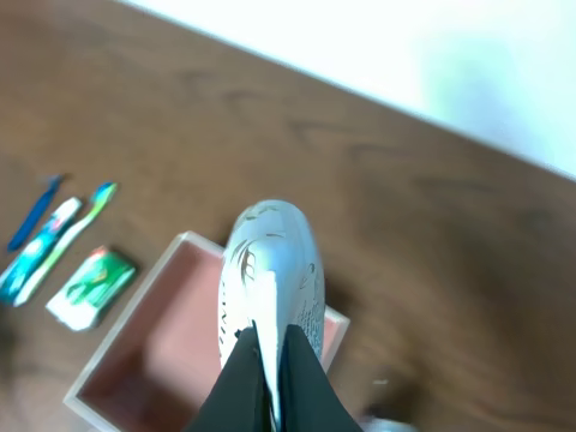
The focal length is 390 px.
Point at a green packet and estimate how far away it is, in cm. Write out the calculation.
Location: (96, 283)
Endpoints: (64, 323), (118, 256)
Size in the image = √((118 − 64)² + (323 − 256)²) = 86 px
Physical size ≈ 9.6 cm
Depth = focal length × physical size ÷ size in the image = 390 × 9.6 ÷ 86 = 43.5 cm
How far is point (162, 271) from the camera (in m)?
0.405
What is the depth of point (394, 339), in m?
0.453
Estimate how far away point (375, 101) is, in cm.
59.0
